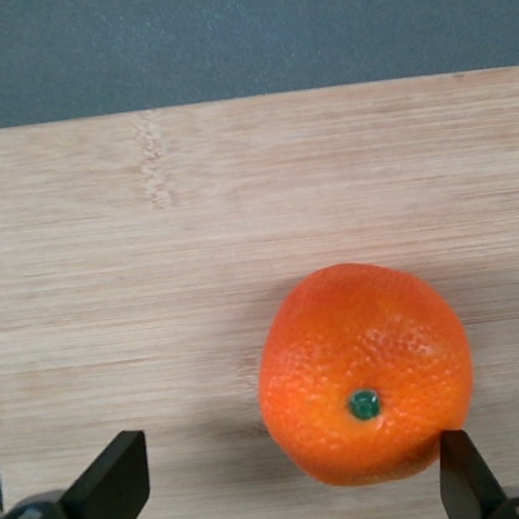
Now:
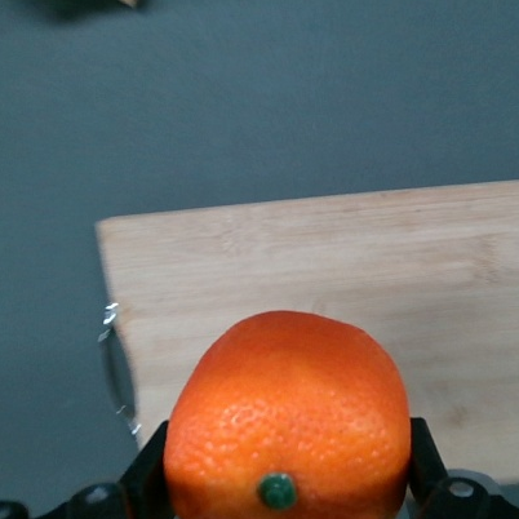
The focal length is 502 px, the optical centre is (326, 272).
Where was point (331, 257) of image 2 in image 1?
[356, 205]
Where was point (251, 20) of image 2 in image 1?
out of view
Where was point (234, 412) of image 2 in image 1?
moved
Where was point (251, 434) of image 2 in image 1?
moved
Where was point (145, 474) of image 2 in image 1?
on the gripper
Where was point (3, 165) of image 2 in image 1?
out of view
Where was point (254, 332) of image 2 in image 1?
moved
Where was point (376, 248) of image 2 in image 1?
[444, 185]
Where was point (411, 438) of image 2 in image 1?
on the gripper
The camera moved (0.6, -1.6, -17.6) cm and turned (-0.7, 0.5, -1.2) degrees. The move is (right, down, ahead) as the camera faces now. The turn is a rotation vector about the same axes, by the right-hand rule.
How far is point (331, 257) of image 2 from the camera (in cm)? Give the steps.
In image 1: (356, 205)
Lens distortion: small
Corrected for the turn = (356, 205) rotated by (0.7, -0.5, 1.2) degrees = (353, 199)
Shift in y = 199 − 257 = -58 px
Pixels from centre = 199 − 272 = -73 px
Depth = (focal length × move down − pixels from centre × move ahead) / shift = (502 × (-1.6) − (-73) × (-17.6)) / (-58) = (-803.2 − 1284.8) / (-58) = -2088 / (-58) = 36.0 cm
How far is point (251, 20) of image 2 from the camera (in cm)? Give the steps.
In image 1: out of view, so can't triangulate
Depth ≈ 33.6 cm
